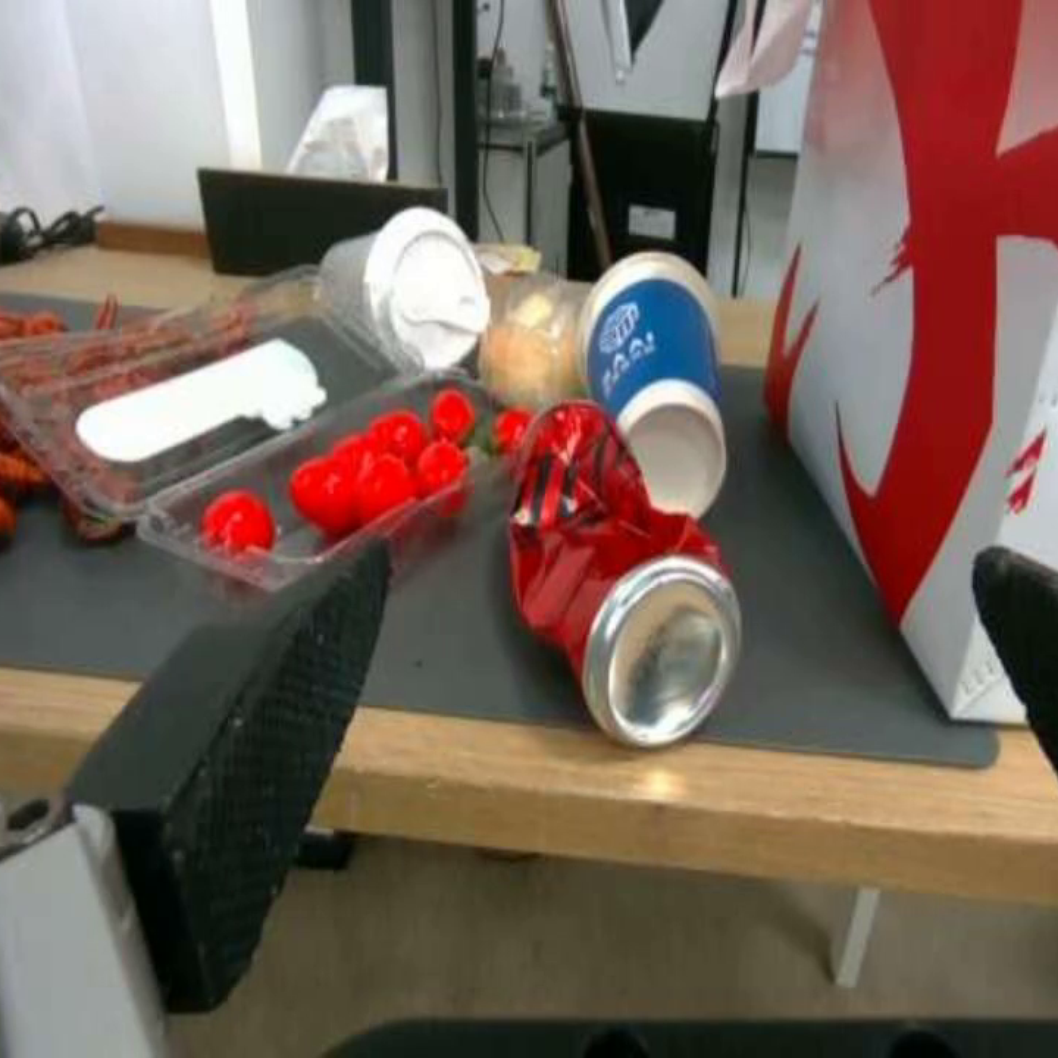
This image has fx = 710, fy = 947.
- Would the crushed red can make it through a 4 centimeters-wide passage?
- No.
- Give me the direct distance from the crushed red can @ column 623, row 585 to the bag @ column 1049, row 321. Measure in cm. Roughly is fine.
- The distance from the crushed red can @ column 623, row 585 to the bag @ column 1049, row 321 is 14 centimeters.
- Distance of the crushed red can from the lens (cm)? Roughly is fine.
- From the viewpoint of this photo, the crushed red can is 23 centimeters away.
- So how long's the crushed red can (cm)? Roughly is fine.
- Physically, the crushed red can is about 13 centimeters in length.
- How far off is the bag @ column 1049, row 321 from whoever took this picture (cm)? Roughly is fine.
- The distance between the camera and the bag @ column 1049, row 321 comes out to 22 centimeters.
